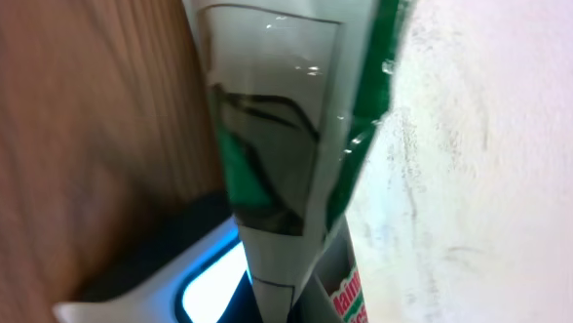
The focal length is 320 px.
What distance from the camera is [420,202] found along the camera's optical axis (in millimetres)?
202

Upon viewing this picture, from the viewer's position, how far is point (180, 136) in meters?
0.227

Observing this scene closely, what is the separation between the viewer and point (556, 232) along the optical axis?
0.172 m

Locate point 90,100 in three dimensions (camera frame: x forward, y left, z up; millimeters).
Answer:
(176, 113, 35)

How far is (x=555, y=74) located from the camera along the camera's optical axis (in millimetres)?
152

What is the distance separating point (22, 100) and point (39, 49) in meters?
0.029

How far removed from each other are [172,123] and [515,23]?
0.205 m

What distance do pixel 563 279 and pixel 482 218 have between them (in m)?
0.050

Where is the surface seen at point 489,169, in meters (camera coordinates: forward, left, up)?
(0.177, -0.112, -0.004)

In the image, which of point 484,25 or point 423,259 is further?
point 423,259

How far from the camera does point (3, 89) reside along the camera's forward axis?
0.471 feet

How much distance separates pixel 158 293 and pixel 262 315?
0.096 metres

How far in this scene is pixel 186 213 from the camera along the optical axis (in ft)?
0.698

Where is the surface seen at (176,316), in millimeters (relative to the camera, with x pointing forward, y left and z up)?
(139, 49, -70)

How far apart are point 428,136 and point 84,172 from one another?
0.197 m

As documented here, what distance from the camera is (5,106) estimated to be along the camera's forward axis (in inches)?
5.66

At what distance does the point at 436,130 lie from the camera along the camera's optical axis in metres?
0.184

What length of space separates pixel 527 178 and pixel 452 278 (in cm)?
7.9

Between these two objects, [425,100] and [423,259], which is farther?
[423,259]

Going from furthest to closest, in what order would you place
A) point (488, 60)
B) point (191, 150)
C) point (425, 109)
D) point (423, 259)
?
point (191, 150) > point (423, 259) > point (425, 109) > point (488, 60)

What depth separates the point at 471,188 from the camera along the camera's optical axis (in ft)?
0.608

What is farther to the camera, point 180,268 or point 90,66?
point 90,66

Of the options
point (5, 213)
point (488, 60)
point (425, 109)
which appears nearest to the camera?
point (5, 213)
